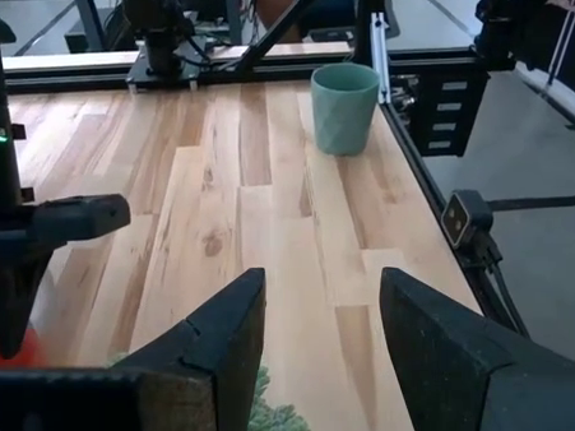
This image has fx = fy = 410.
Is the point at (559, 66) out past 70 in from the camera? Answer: yes
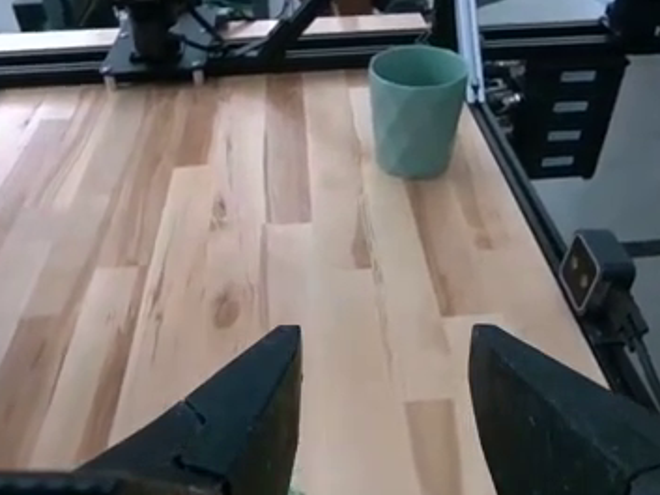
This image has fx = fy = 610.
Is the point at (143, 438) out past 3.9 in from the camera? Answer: no
